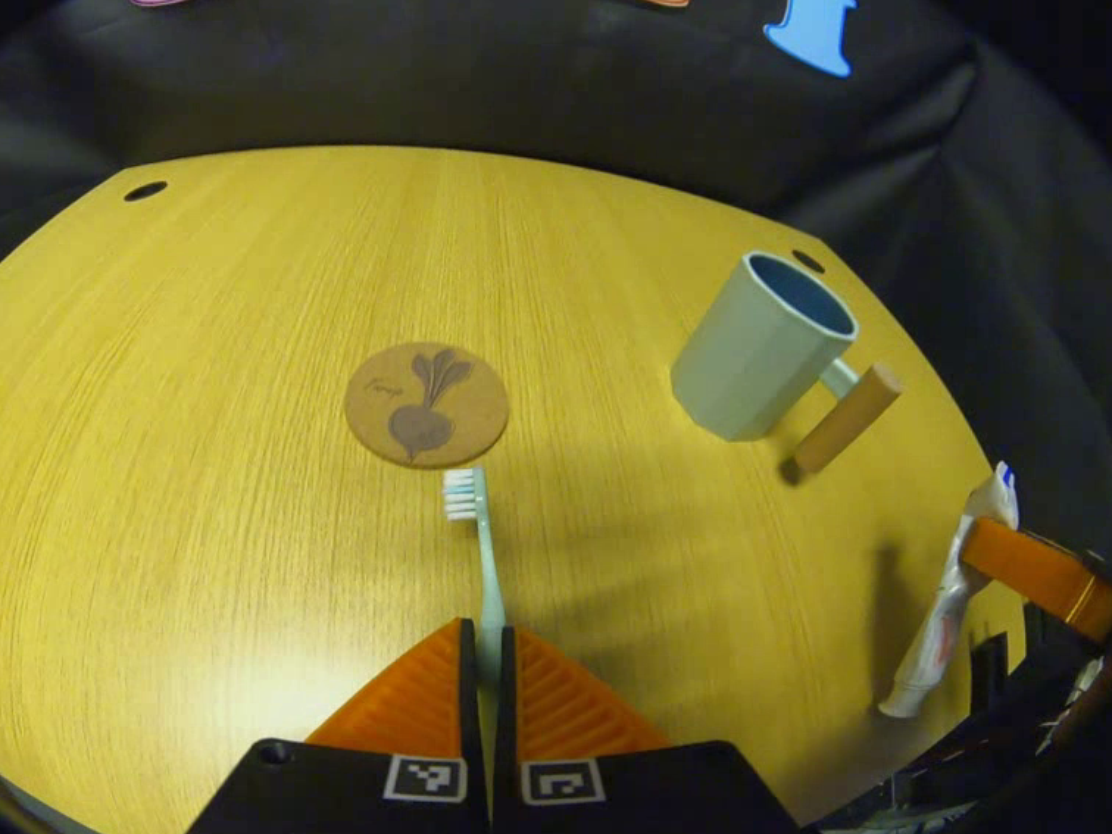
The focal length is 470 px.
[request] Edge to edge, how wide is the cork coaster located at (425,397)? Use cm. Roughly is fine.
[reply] I'd say 8 cm.
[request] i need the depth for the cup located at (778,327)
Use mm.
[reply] Around 186 mm.
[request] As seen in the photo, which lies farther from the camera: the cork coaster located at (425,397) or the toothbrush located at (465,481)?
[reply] The cork coaster, by depth.
